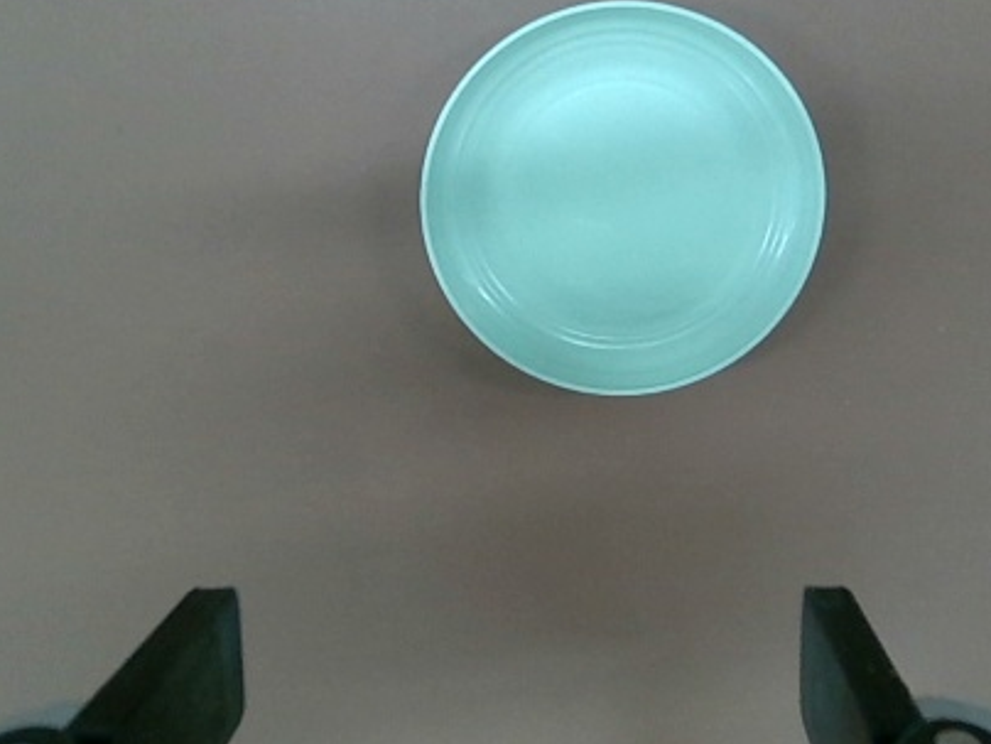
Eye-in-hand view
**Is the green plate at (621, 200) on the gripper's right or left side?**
Right.

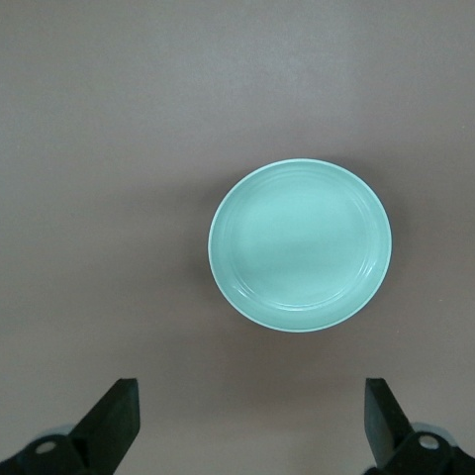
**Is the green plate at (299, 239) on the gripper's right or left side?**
Right.

